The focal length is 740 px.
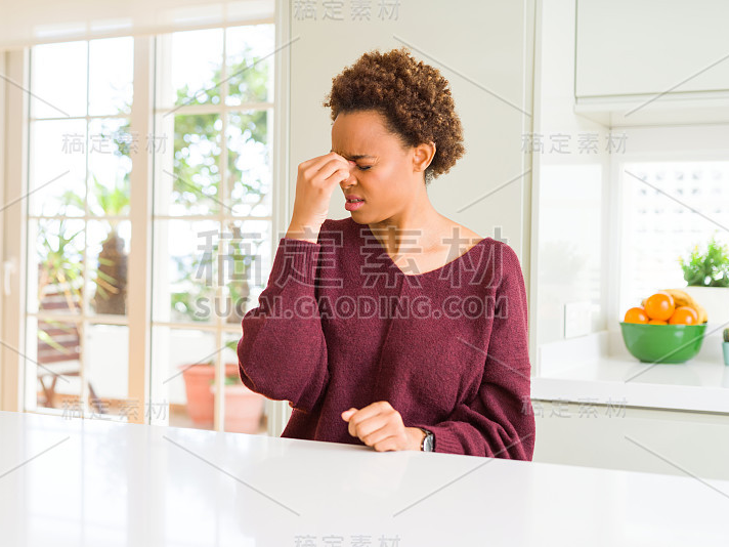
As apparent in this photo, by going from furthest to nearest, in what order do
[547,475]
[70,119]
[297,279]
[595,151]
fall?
[70,119] → [595,151] → [297,279] → [547,475]

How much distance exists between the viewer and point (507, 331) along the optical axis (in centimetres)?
111

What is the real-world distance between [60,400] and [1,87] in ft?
8.40

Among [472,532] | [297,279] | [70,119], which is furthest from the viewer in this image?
[70,119]

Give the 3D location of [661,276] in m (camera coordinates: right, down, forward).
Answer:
(0.88, 0.01, 2.22)

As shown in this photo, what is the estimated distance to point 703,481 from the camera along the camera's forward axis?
65 centimetres

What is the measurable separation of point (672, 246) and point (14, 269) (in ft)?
7.80

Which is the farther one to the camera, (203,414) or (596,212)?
(203,414)

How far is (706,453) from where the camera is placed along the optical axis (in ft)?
5.15

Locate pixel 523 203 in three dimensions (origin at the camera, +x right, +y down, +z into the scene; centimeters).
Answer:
(36, -16, 169)

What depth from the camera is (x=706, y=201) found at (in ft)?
7.16

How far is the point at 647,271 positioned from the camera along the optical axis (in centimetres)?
223

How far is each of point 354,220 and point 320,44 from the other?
2.93 feet

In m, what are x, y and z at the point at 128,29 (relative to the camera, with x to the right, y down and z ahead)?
(-0.80, -0.83, 2.50)

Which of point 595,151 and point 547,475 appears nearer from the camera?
point 547,475

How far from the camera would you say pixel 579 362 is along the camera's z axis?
76.1 inches

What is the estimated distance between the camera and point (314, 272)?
1.11 meters

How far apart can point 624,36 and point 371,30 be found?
605 mm

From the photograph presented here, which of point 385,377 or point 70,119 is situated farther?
point 70,119

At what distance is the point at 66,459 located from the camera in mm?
699

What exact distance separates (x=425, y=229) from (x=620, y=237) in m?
1.28

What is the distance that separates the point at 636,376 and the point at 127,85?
4.21 metres

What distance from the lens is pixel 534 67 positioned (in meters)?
1.67
